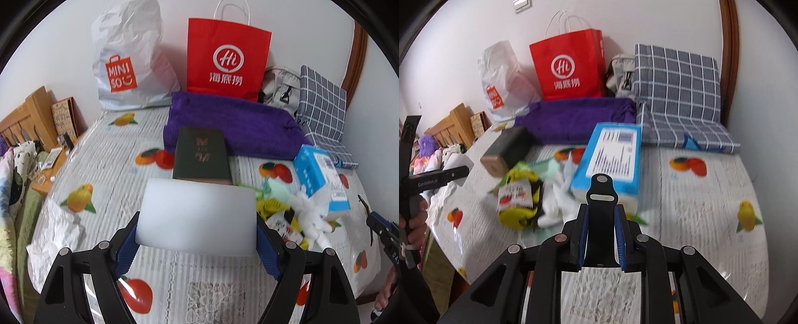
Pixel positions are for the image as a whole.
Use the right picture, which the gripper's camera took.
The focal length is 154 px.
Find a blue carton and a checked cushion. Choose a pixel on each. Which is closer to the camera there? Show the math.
Blue carton: at (611, 159), depth ≈ 22.0 cm
Checked cushion: at (676, 82), depth ≈ 33.3 cm
Depths: 22.0 < 33.3
Closer: blue carton
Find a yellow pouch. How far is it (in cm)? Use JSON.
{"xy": [519, 207], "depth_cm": 19.1}
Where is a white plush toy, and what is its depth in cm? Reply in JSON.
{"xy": [555, 204], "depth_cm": 20.7}
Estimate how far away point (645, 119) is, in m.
0.331
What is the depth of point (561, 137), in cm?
33.7
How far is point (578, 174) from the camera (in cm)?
20.9
